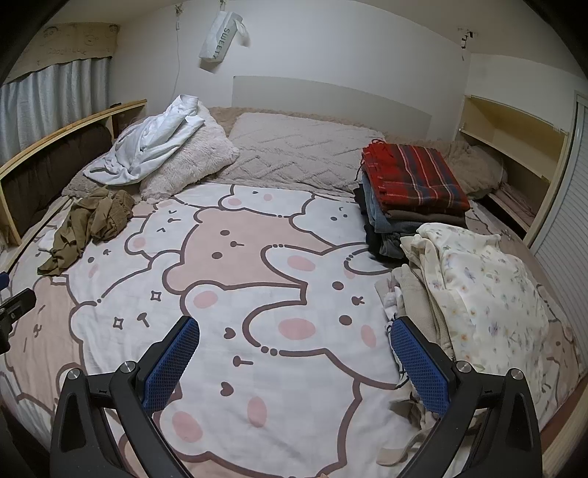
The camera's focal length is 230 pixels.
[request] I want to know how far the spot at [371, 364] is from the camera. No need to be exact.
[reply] About 320 millimetres
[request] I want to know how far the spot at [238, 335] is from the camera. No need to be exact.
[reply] About 341 millimetres
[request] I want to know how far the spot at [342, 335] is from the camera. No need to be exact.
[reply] About 363 millimetres
